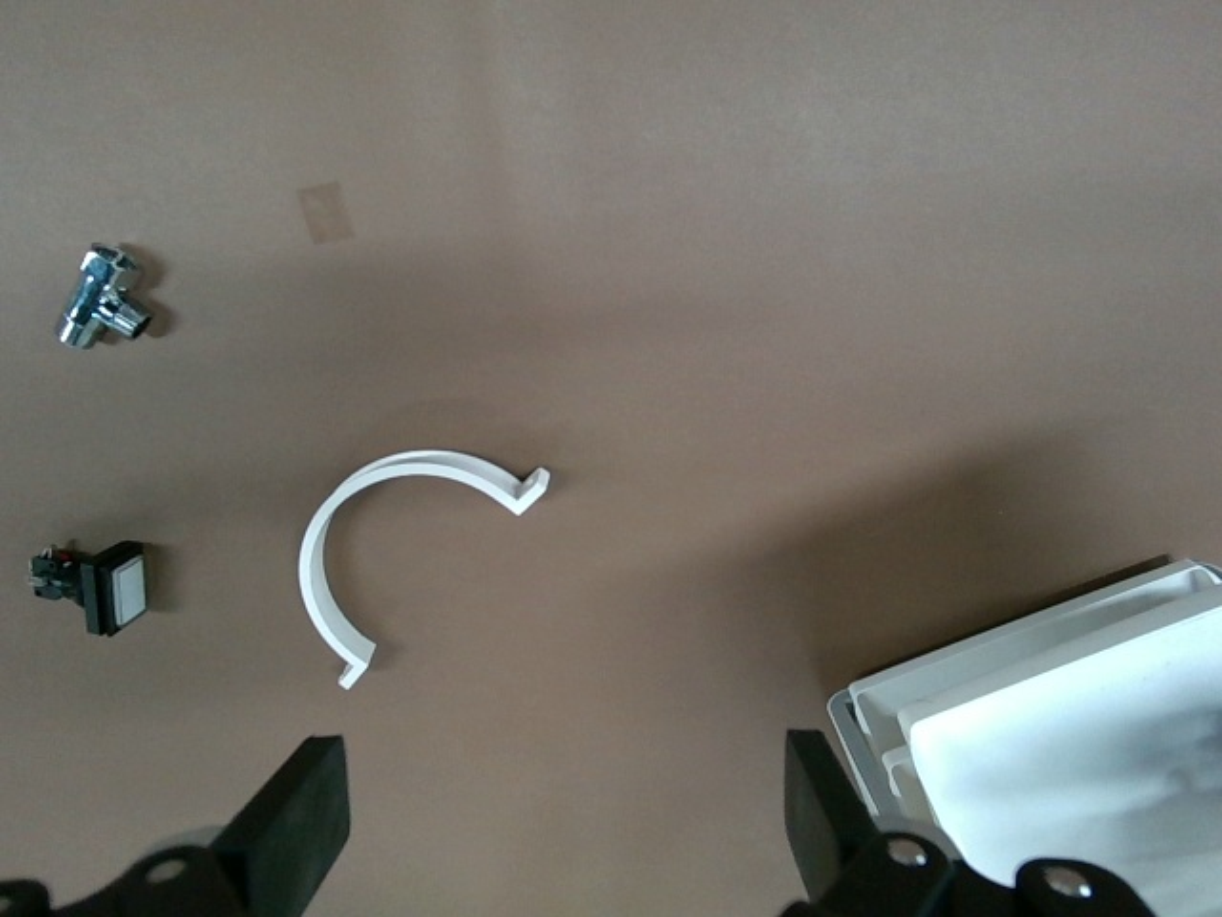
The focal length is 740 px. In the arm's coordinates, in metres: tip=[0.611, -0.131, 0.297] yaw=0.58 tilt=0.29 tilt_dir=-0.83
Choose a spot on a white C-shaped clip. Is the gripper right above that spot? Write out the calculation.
White C-shaped clip: pixel (337, 512)
Where the gripper would land: (573, 386)
Gap right in the image: about -0.152 m
Gap up in the image: about -0.076 m
Image right, in the arm's axes = (cos(yaw), sin(yaw)) = (cos(0.58), sin(0.58)) = (0.836, 0.548)
Image up, in the arm's axes = (-sin(yaw), cos(yaw)) = (-0.548, 0.836)
Move = gap right * image right + gap up * image up = -0.152 * (0.836, 0.548) + (-0.076) * (-0.548, 0.836) = (-0.085, -0.147) m
Target = tip + move = (0.611, -0.131) + (-0.085, -0.147) = (0.526, -0.278) m
Distance to move = sqrt((-0.085)^2 + (-0.147)^2) = 0.170 m
Lined up (within 0.02 m)? 0.170 >= 0.02, so no
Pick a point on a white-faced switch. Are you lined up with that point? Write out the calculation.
White-faced switch: pixel (96, 583)
Where the gripper would land: (573, 386)
Gap right in the image: about -0.289 m
Gap up in the image: about -0.102 m
Image right, in the arm's axes = (cos(yaw), sin(yaw)) = (cos(0.58), sin(0.58)) = (0.836, 0.548)
Image up, in the arm's axes = (-sin(yaw), cos(yaw)) = (-0.548, 0.836)
Move = gap right * image right + gap up * image up = -0.289 * (0.836, 0.548) + (-0.102) * (-0.548, 0.836) = (-0.186, -0.244) m
Target = tip + move = (0.611, -0.131) + (-0.186, -0.244) = (0.425, -0.375) m
Distance to move = sqrt((-0.186)^2 + (-0.244)^2) = 0.307 m
Lined up (within 0.02 m)? 0.307 >= 0.02, so no
